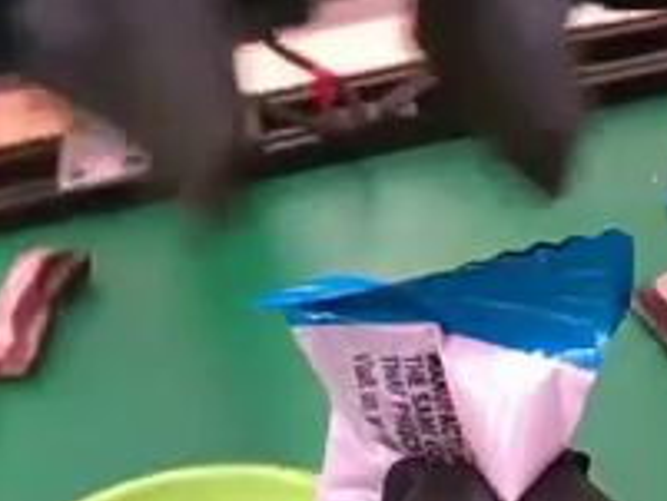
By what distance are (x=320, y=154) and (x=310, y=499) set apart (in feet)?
1.19

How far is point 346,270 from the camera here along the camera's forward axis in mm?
545

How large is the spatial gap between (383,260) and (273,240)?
6.3cm

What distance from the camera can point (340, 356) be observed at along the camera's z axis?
4.14 inches

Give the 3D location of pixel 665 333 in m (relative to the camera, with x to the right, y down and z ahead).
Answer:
(0.146, 0.037, 0.463)

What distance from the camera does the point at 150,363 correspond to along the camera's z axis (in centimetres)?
50.9

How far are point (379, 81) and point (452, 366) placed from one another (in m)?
0.58

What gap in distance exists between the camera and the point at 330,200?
23.52 inches

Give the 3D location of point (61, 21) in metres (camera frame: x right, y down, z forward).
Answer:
(-0.034, -0.029, 0.140)

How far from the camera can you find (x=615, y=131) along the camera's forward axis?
61.3 centimetres

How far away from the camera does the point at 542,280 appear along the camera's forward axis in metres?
0.11

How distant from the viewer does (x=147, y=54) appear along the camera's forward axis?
11.0cm

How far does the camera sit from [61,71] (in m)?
0.14

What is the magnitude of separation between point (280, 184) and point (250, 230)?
45 millimetres

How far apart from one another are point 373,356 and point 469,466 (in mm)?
14

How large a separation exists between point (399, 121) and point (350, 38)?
0.417 ft

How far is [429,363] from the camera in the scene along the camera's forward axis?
10.1 centimetres

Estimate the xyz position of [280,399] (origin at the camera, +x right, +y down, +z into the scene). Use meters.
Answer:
(-0.023, 0.067, 0.478)
